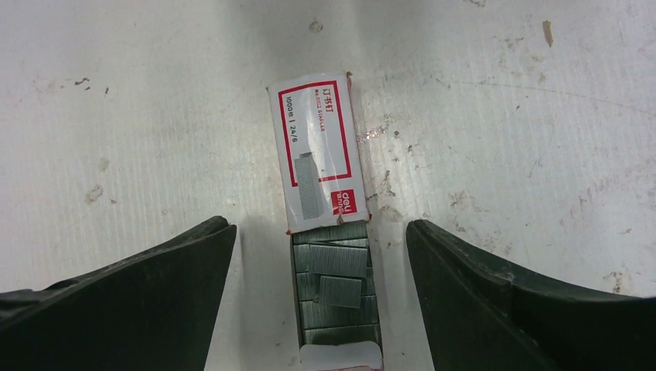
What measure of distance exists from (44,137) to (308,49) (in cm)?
15.2

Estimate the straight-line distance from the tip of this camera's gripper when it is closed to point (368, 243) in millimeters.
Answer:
23

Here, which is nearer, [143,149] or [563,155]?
[563,155]

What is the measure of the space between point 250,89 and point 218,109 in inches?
0.76

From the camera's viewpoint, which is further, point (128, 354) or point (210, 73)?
point (210, 73)

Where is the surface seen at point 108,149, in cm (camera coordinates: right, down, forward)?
(-11.5, -1.9, 17.7)

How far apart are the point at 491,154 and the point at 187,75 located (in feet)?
0.51

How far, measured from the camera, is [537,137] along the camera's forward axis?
153 millimetres

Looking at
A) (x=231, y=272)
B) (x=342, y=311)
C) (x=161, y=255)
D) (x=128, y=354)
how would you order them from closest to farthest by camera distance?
(x=128, y=354), (x=161, y=255), (x=342, y=311), (x=231, y=272)

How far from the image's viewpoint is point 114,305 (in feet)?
0.22

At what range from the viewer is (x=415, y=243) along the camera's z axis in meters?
0.14

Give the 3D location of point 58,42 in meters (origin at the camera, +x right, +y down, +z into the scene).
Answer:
(-0.149, -0.080, 0.185)

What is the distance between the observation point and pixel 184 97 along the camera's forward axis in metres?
0.17

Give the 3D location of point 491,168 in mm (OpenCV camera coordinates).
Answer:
(77, -7, 154)

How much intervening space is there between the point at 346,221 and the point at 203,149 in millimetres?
84

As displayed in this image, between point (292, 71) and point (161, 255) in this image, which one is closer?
point (161, 255)

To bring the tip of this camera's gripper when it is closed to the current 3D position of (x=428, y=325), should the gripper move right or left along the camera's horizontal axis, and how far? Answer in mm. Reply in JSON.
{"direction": "right", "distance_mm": 41}

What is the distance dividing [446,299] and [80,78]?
0.693 feet

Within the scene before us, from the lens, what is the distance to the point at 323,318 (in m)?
0.14

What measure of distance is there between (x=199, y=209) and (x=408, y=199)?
10.3cm

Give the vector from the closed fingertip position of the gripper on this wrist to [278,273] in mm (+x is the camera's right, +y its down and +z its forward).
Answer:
(-20, 24, 13)

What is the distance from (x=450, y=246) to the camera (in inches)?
4.16

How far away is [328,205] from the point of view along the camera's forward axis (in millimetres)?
142

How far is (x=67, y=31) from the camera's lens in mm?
185

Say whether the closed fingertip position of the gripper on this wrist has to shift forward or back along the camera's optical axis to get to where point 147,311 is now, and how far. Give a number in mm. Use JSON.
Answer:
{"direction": "back", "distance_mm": 71}

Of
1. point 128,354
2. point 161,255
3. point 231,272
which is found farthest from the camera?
point 231,272

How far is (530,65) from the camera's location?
15.6 centimetres
